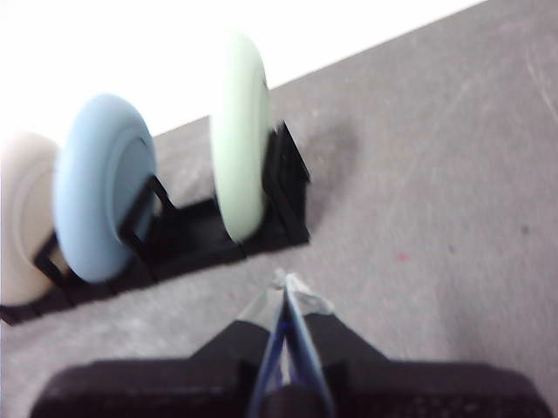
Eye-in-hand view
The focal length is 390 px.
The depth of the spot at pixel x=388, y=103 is 53 cm.
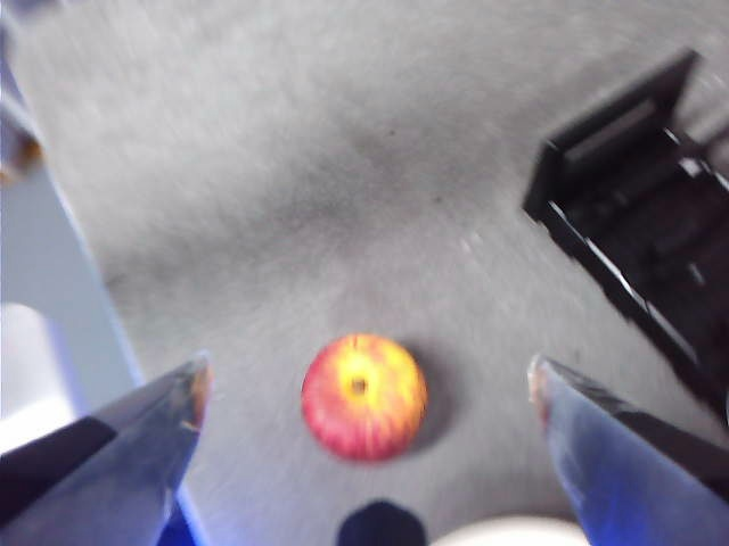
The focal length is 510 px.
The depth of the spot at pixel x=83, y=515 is 6 cm.
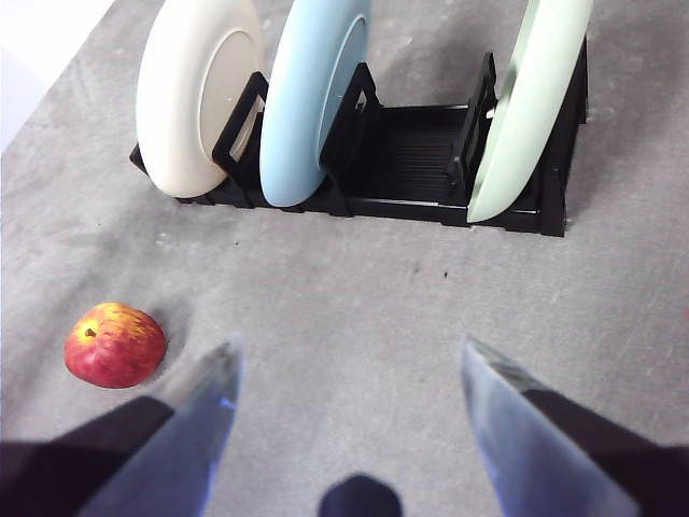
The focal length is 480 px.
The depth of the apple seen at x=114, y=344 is 39 cm.
